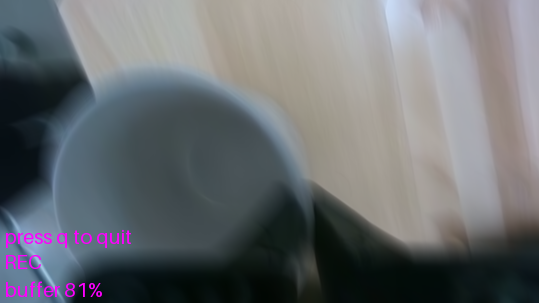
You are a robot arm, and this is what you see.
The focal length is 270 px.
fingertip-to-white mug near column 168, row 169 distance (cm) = 9.0
